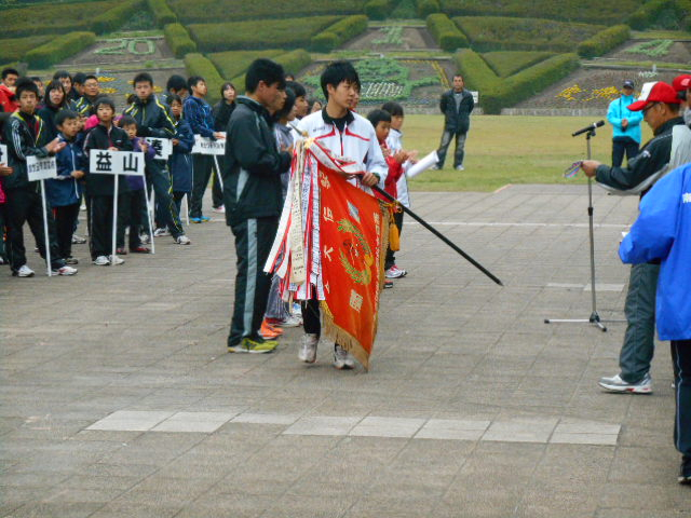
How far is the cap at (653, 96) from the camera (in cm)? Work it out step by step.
Edges: (627, 108), (679, 99)
Actual span parallel to the image plane ≈ 27.2 cm
Span in the image = √((679 - 627)² + (108 - 99)²) = 53 px
Focal length ≈ 2410 px
Depth = focal length × actual span / span in the image = 2410 × 27.2 / 53 = 1236.8 cm
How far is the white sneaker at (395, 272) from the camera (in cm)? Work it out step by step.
Edges: (385, 273), (407, 272)
Actual span parallel to the image plane ≈ 17.3 cm
Span in the image = √((407 - 385)² + (273 - 272)²) = 22 px
Depth = focal length × actual span / span in the image = 2410 × 17.3 / 22 = 1895.1 cm
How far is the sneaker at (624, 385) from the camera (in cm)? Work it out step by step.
Edges: (598, 382), (651, 386)
Actual span parallel to the image plane ≈ 27.4 cm
Span in the image = √((651 - 598)² + (386 - 382)²) = 53 px
Depth = focal length × actual span / span in the image = 2410 × 27.4 / 53 = 1245.9 cm
